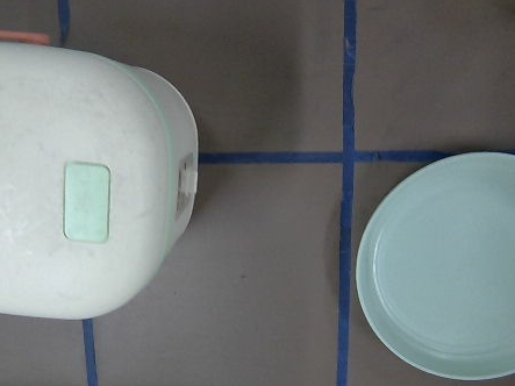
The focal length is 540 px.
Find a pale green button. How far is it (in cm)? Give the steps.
Pixel: (85, 180)
Edges: (85, 241), (88, 163)
Size in the image = √((88 - 85)² + (241 - 163)²) = 78 px
Actual size ≈ 4.5 cm
Depth = focal length · actual size / size in the image = 540 · 4.5 / 78 = 31.2 cm
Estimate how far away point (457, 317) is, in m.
0.48
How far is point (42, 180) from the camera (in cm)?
30.2
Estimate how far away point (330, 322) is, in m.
0.50
